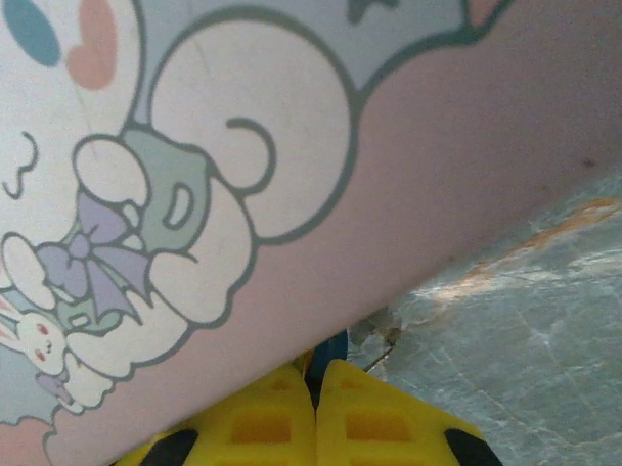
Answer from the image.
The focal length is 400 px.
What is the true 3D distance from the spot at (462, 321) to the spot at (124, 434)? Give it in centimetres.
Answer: 9.3 cm.
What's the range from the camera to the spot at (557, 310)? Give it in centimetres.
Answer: 10.6 cm.
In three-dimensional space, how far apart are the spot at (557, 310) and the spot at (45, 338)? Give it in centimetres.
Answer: 11.6 cm.
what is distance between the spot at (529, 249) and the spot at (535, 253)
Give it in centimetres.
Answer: 0.2 cm.
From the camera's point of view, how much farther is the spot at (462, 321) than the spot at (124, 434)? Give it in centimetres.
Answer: 5.6 cm.
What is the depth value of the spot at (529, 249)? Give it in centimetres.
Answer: 10.3 cm.
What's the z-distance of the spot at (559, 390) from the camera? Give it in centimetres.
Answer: 11.4 cm.
